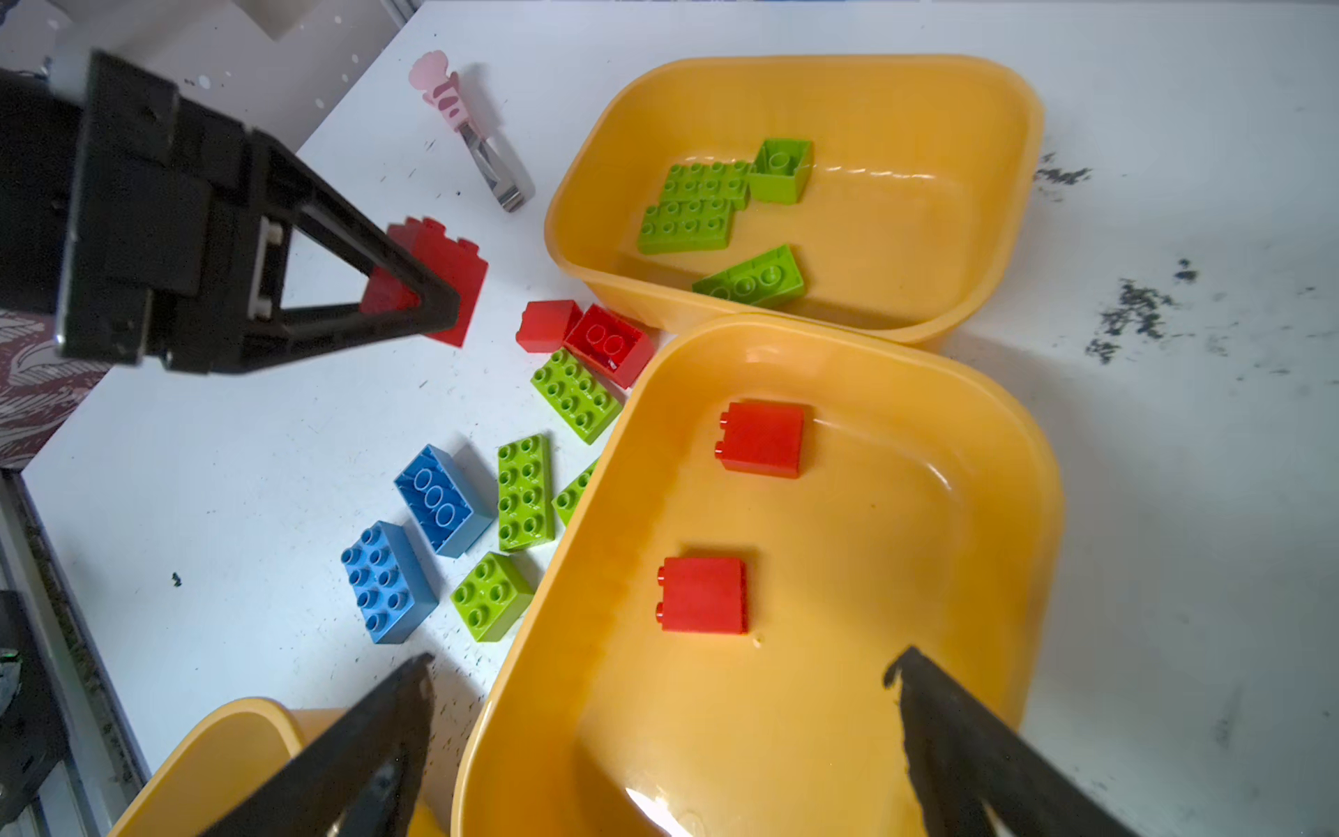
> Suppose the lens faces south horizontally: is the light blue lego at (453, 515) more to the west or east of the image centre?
east
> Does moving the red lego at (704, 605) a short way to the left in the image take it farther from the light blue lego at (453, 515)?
no
